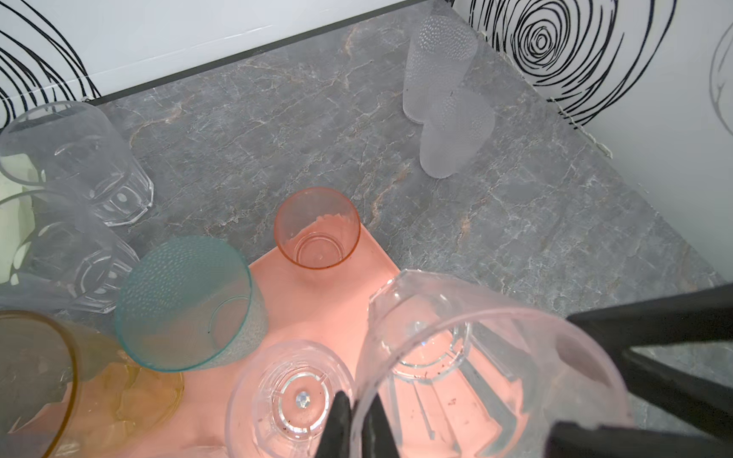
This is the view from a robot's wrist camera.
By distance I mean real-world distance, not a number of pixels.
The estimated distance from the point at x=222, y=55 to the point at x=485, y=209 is 44 centimeters.
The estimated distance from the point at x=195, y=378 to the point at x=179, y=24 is 42 centimeters.
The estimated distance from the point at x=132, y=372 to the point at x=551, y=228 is 44 centimeters.
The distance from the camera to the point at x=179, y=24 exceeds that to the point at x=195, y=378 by 14 centimeters.
